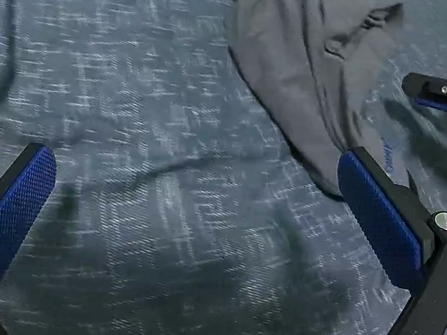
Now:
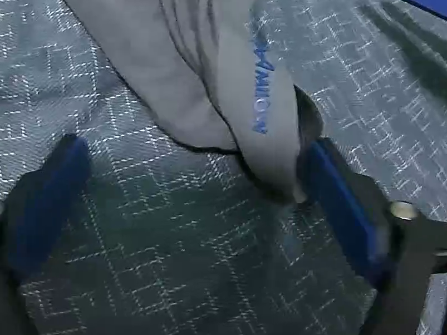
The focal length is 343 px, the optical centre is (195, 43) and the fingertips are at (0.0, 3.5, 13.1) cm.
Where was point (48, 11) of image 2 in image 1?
[240, 96]
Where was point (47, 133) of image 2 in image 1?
[250, 183]
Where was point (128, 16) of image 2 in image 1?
[305, 111]
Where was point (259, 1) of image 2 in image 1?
[365, 105]
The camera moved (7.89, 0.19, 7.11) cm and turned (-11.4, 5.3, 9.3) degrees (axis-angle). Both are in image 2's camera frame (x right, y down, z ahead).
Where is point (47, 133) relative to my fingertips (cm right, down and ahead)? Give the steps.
In image 1: (250, 183)
Lens distortion: too large to triangulate
Depth ≈ 11.6 cm
Right of the camera ≈ -5.5 cm
Down from the camera ≈ 3.3 cm
Offset = (right, down, depth) - fingertips = (-5.5, 3.3, 11.6) - (0.0, 3.5, 13.1) = (-5.5, -0.2, -1.5) cm
Would the fingertips close on that exact spot? no
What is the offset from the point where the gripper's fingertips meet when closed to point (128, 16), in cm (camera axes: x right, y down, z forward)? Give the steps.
In image 1: (305, 111)
Lens distortion: small
Corrected for the turn = (305, 111) rotated by (11.4, -5.3, -9.3) degrees = (273, 26)
Parallax in x = 273 - 128 = 145 px
Pixels from centre = 273 - 195 = 78 px
Depth = (focal length × move right - pixels from centre × move ahead) / parallax = (343 × 7.89 - 78 × 7.11) / 145 = (2706.27 - 554.58) / 145 = 2151.69 / 145 = 14.8 cm
Right of the camera = (x - centre x) × depth / focal length = (128 - 195) × 14.8 / 343 = -2.9 cm
Down from the camera = (y - centre y) × depth / focal length = (16 - 43) × 14.8 / 343 = -1.2 cm
Offset = (right, down, depth) - fingertips = (-2.9, -1.2, 14.8) - (0.0, 3.5, 13.1) = (-2.9, -4.7, 1.7) cm
Would the fingertips close on that exact spot? no
